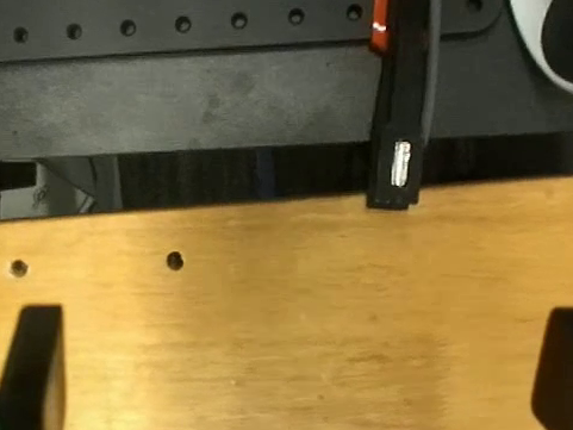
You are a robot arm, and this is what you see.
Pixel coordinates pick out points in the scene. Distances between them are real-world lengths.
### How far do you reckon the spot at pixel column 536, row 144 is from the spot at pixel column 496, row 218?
~7.4 centimeters

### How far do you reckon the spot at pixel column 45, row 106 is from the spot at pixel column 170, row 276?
~11.5 centimeters

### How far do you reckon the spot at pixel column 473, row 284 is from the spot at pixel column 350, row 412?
~8.9 centimeters

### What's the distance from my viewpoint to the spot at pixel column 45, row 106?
I'd say 46.4 centimeters.

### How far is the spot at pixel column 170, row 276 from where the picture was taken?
45.2 centimeters from the camera.

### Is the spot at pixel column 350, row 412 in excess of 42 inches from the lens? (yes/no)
No

